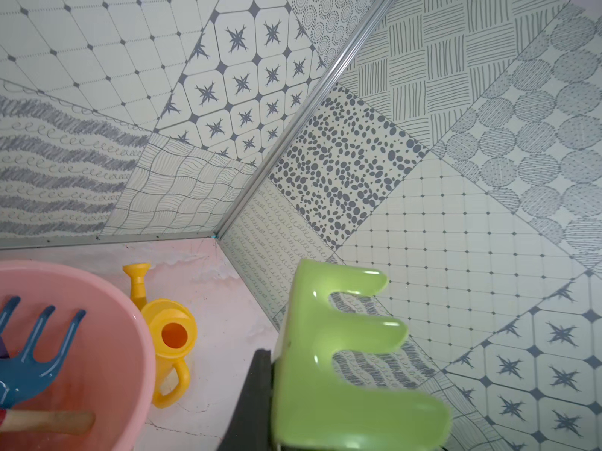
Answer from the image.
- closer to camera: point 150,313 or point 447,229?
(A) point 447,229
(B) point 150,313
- B
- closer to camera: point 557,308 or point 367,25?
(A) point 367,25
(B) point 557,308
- B
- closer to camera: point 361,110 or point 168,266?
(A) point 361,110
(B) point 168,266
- B
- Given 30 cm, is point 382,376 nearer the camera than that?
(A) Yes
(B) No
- B
